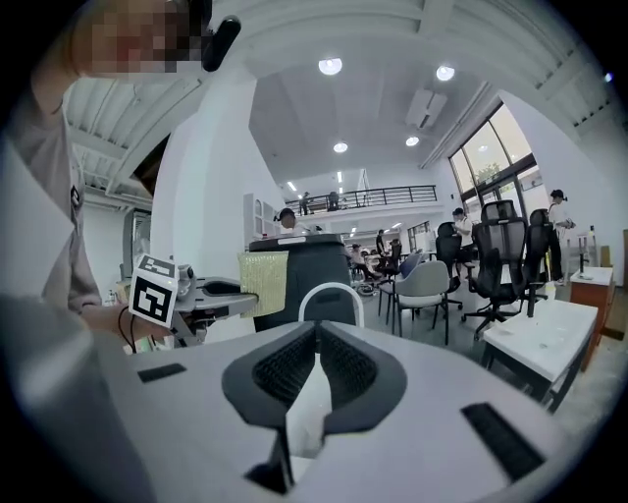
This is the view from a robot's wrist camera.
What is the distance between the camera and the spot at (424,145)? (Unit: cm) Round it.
It's 424 centimeters away.

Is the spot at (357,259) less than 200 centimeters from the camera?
no

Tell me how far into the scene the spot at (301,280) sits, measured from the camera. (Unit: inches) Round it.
Estimated at 29 inches.

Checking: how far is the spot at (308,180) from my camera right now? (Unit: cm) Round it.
It's 623 centimeters away.

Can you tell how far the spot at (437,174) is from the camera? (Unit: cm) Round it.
Roughly 474 centimeters.

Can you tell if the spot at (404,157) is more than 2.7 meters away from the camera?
yes

